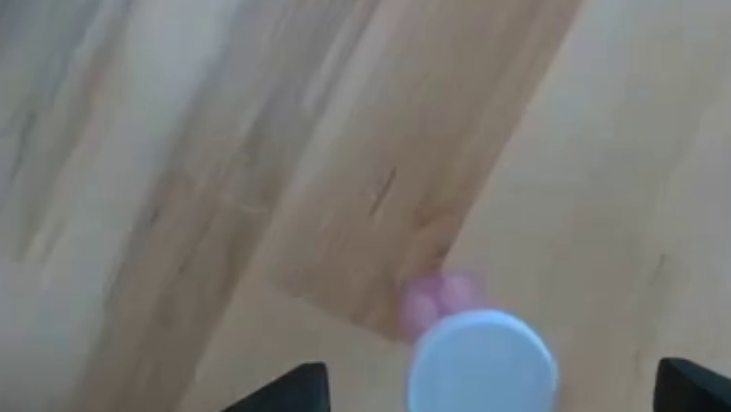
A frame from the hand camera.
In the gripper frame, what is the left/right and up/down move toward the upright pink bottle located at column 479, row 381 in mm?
3 millimeters left; 3 millimeters up
